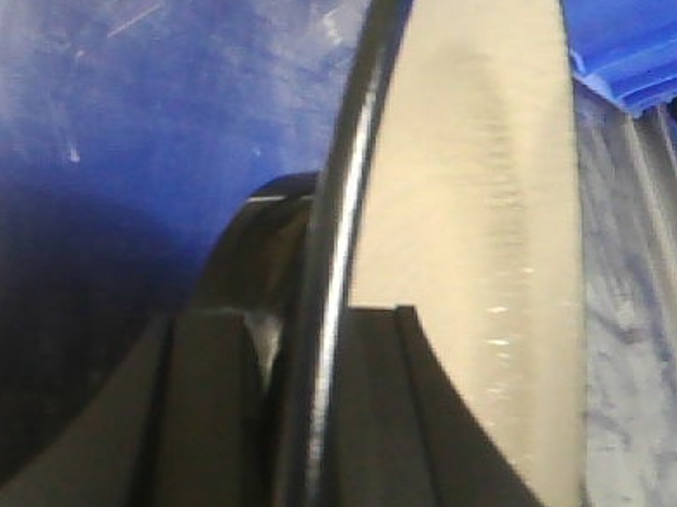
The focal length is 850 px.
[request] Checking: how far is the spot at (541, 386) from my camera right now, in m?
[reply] 0.238 meters
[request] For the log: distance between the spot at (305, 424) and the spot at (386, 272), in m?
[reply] 0.097 meters
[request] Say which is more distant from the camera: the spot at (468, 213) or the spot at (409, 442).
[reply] the spot at (468, 213)
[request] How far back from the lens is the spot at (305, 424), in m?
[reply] 0.084 meters
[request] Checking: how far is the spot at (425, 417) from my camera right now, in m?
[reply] 0.090 meters
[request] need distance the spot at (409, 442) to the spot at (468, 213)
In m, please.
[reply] 0.122 meters
